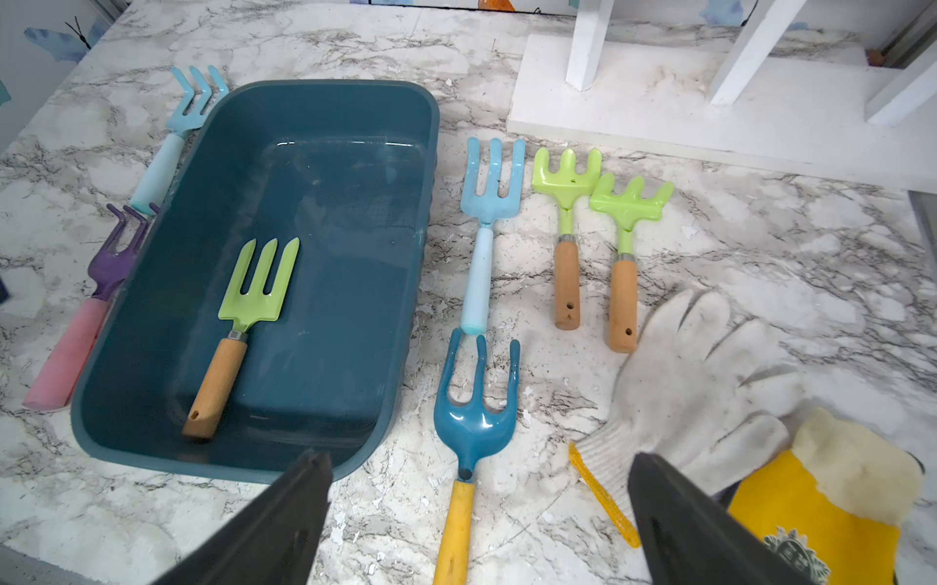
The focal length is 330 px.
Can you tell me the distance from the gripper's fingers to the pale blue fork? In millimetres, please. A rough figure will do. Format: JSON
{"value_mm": 266}

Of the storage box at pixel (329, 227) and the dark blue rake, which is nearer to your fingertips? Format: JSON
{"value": "dark blue rake"}

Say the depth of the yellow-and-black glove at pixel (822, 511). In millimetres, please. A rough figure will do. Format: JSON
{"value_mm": 230}

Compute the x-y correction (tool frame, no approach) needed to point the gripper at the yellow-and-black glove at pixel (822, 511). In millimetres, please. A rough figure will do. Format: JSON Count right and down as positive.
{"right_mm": 245, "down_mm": 145}

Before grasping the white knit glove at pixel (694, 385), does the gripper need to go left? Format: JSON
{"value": false}

